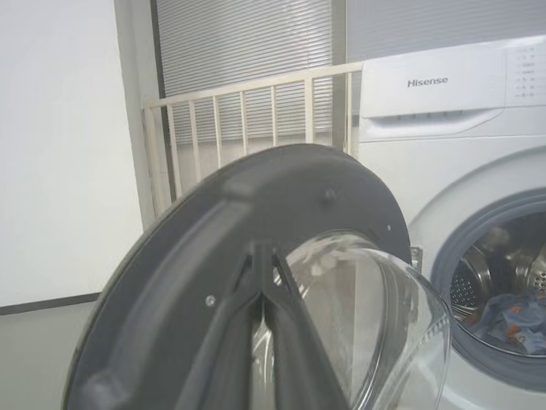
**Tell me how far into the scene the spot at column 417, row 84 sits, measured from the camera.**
The camera is 38.7 cm from the spot at column 417, row 84.

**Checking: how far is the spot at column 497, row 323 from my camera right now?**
That's 54.6 cm.

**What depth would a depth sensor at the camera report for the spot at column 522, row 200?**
The camera is 37.6 cm from the spot at column 522, row 200.

